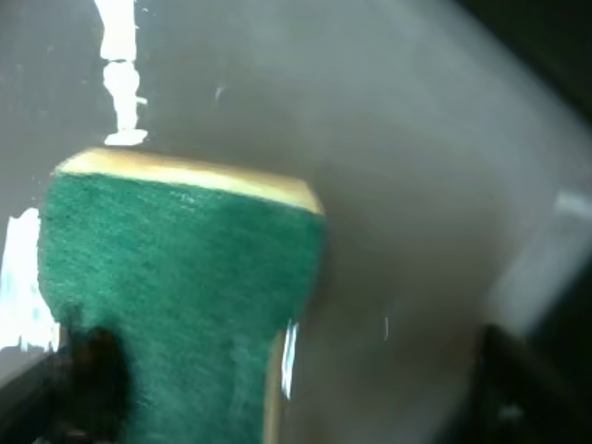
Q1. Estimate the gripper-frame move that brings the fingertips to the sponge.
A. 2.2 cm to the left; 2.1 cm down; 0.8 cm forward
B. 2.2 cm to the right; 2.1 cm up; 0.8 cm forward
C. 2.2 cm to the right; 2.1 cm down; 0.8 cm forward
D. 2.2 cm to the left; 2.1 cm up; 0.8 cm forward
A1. D

